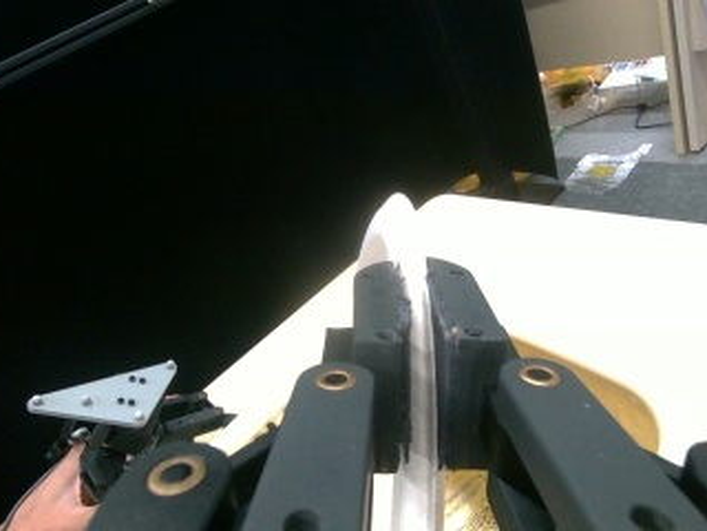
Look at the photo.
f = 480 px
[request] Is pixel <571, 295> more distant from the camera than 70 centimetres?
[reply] No.
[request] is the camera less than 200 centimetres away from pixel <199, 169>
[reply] Yes.
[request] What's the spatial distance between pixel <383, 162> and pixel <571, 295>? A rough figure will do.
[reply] 110 centimetres.
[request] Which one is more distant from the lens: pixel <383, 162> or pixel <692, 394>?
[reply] Pixel <383, 162>.
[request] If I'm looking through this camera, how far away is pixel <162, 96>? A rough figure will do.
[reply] 109 centimetres.
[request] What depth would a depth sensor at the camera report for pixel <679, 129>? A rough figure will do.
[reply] 150 centimetres.
